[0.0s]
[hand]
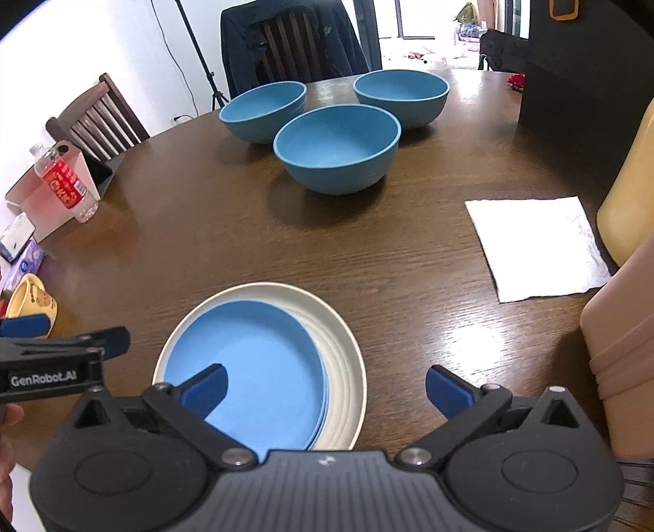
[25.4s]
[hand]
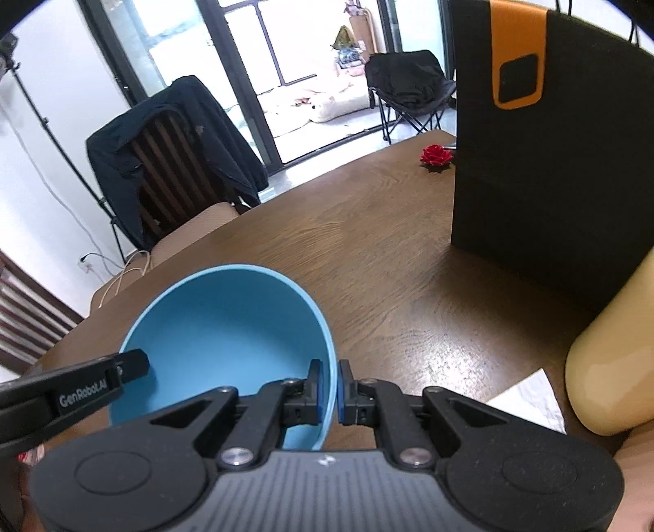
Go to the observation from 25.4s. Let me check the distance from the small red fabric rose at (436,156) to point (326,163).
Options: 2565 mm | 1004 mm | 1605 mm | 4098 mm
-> 1605 mm
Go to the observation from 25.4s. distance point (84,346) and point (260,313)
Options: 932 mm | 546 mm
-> 546 mm
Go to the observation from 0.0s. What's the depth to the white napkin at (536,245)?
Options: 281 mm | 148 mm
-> 281 mm
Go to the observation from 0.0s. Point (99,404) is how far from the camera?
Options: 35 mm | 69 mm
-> 69 mm
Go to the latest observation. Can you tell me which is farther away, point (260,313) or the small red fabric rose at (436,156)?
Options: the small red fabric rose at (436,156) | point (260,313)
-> the small red fabric rose at (436,156)
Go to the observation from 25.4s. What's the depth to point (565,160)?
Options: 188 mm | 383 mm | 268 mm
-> 188 mm
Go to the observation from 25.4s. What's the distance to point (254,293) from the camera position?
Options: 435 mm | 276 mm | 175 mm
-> 175 mm
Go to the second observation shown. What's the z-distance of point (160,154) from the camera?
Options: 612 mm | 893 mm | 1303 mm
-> 893 mm
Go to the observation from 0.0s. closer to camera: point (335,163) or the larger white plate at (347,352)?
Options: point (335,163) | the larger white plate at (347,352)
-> the larger white plate at (347,352)
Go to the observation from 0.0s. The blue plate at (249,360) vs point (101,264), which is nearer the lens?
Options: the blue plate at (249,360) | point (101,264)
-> the blue plate at (249,360)
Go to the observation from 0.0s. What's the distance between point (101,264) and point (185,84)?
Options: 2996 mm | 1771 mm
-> 1771 mm
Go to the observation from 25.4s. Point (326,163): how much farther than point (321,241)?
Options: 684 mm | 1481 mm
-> 1481 mm
